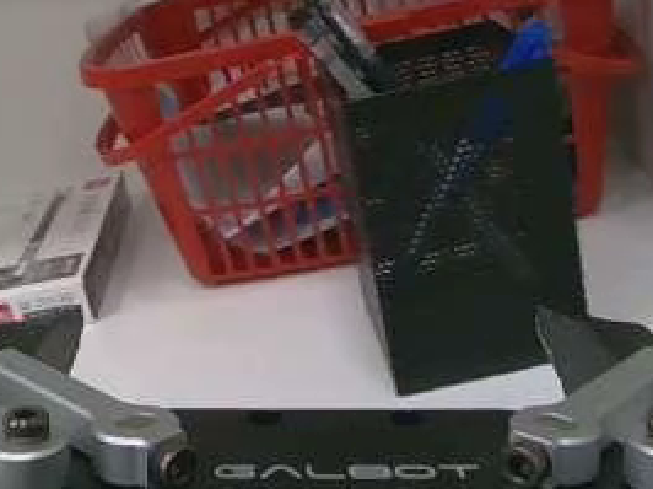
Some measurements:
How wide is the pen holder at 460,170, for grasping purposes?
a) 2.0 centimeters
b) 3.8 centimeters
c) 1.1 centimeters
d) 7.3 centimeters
d
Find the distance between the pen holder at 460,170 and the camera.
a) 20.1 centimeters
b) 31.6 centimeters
b
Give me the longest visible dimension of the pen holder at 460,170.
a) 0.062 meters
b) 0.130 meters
b
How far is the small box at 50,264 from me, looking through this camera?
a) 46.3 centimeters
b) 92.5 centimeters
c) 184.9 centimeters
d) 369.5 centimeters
a
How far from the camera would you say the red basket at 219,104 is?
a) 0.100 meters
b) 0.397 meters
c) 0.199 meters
b
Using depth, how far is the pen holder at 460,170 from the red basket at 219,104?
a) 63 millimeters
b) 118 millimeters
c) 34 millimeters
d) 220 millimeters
b
